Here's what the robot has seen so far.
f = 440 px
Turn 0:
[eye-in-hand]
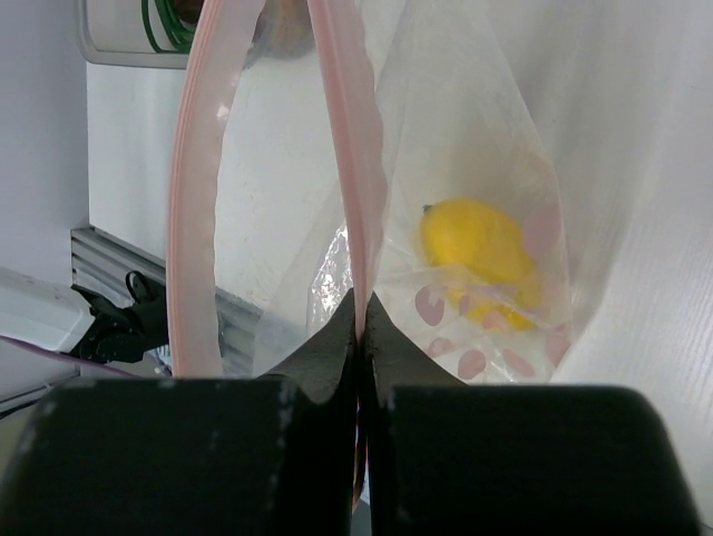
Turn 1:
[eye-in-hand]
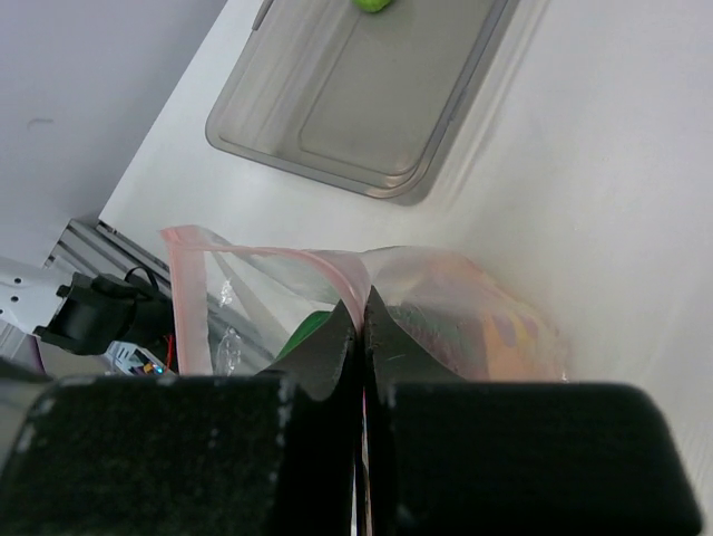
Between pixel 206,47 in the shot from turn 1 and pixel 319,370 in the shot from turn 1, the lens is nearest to pixel 319,370 in the shot from turn 1.
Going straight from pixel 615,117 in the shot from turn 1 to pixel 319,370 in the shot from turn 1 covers 47.4 cm.
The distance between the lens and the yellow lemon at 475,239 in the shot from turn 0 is 34.4 cm.
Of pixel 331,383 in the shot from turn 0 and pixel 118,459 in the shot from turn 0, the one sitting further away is pixel 331,383 in the shot from turn 0.
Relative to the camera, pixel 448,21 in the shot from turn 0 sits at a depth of 35.5 cm.
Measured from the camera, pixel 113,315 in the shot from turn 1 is 49.1 cm away.
